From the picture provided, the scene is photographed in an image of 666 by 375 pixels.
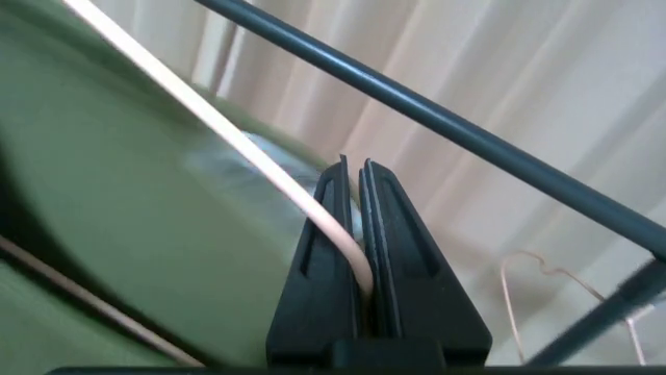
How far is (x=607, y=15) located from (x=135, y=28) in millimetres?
756

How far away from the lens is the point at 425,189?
61.3 cm

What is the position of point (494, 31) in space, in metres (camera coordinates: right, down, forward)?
(0.222, -0.216, 0.461)

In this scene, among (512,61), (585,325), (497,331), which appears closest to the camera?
(585,325)

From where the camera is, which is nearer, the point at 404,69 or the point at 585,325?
the point at 585,325

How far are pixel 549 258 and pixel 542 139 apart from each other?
214mm

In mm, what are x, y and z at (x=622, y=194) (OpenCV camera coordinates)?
(437, 8, 505)

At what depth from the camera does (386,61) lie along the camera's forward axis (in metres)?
0.539

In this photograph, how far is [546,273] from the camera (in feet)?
1.945

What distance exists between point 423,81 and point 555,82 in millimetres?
182

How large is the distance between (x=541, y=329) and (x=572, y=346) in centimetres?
40.2

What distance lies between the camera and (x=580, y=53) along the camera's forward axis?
0.438m

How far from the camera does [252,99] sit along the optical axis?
63.7 cm

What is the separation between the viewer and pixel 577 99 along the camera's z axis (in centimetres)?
46.6

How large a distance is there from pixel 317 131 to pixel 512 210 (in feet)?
1.191

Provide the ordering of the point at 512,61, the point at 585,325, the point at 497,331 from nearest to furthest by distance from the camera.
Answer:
the point at 585,325
the point at 512,61
the point at 497,331

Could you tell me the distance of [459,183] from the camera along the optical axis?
1.927 feet

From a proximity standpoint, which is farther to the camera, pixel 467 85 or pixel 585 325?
pixel 467 85

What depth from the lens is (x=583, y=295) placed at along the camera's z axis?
590mm

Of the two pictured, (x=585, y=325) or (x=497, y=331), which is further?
(x=497, y=331)

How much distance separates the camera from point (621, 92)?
0.441 m

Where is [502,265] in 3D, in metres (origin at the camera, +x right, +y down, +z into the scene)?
(0.311, 0.140, 0.619)

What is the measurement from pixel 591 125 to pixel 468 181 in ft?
0.614
